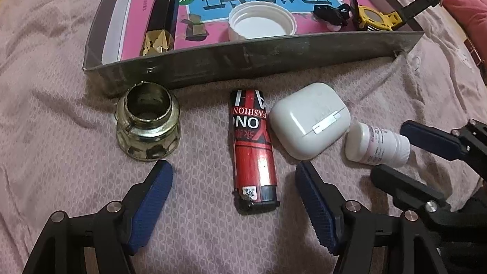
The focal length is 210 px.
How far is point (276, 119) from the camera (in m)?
0.13
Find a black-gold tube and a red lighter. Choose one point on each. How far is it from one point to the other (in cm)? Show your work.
Black-gold tube: at (160, 22), depth: about 13.3 cm
Red lighter: at (253, 150), depth: about 12.3 cm
Offset in the image plane: about 10.5 cm
Depth offset = 13.3 - 12.3 = 1.0 cm
Straight-line distance = sqrt(offset in the image plane^2 + depth offset^2) = sqrt(10.5^2 + 1.0^2) = 10.5 cm
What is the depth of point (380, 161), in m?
0.12
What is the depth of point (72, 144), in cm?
10.9
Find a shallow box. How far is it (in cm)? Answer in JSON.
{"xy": [257, 64], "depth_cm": 13.6}
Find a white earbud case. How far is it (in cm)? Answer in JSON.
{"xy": [309, 121], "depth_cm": 12.8}
